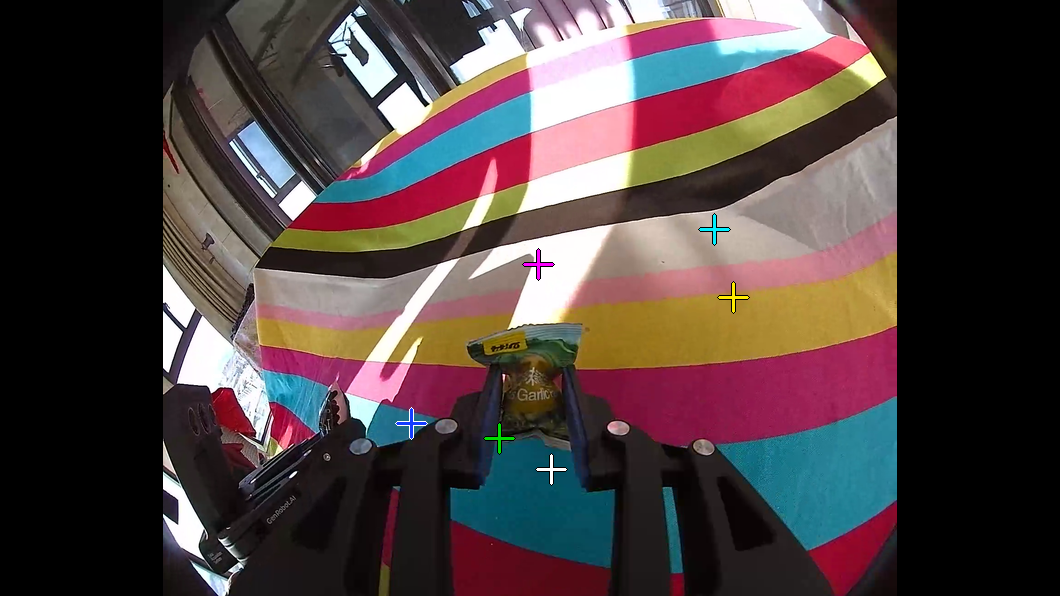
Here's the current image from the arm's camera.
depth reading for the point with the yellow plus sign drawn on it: 13.4 cm
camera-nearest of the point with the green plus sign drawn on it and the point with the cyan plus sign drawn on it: the point with the green plus sign drawn on it
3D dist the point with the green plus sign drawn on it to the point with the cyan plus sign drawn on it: 19.1 cm
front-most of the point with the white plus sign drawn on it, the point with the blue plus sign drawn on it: the point with the white plus sign drawn on it
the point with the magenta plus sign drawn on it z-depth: 23.0 cm
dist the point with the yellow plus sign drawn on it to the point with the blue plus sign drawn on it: 23.6 cm
